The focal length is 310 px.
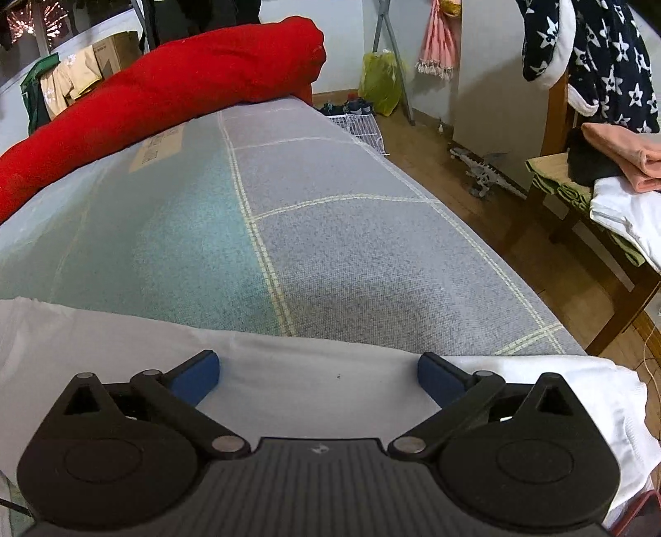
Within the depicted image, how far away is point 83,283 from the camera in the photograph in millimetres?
182

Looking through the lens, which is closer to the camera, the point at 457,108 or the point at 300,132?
the point at 300,132

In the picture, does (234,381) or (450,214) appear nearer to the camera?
(234,381)

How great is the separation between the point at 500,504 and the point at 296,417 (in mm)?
90

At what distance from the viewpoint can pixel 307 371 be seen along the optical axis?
12.6 cm

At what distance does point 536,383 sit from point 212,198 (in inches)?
9.59

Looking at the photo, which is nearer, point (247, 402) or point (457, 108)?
point (247, 402)

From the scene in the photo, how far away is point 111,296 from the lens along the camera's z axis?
17.0 centimetres

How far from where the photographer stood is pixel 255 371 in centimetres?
12.8

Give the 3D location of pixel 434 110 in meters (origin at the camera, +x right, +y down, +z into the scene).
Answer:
(0.626, -0.967, 1.436)

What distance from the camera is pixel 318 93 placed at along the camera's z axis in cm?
200.5

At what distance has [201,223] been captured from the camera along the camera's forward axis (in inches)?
8.29

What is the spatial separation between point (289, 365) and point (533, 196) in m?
0.728

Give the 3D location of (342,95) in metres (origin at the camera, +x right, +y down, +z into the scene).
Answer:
(0.152, -1.418, 1.996)

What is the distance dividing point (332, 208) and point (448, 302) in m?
0.102

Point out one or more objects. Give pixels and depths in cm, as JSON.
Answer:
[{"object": "white garment", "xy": [298, 372], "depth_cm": 12.6}, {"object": "red bolster", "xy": [165, 95], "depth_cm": 36.7}, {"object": "checked blanket", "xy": [372, 264], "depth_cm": 17.7}]

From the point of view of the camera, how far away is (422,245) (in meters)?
0.197

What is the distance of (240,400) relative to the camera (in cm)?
12.0
